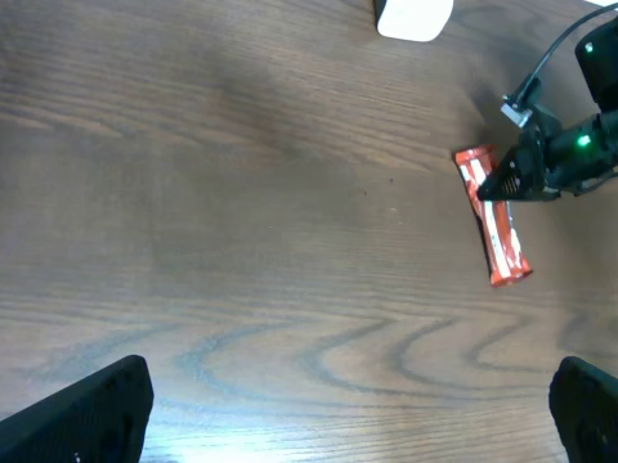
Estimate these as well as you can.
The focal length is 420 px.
The depth offset of the spot at pixel 612,293 relative to the spot at pixel 241,401 is 13.1 cm.
The distance from the camera to the spot at pixel 346,54 is 52.2 cm.
The depth offset of the spot at pixel 515,46 relative to the spot at pixel 462,410 is 14.6 cm.
For the spot at pixel 22,212 versus the spot at pixel 447,61, the deeper object is the spot at pixel 447,61.
The segment joining the spot at pixel 612,293 and the spot at pixel 462,410 has a length of 28.6 cm.
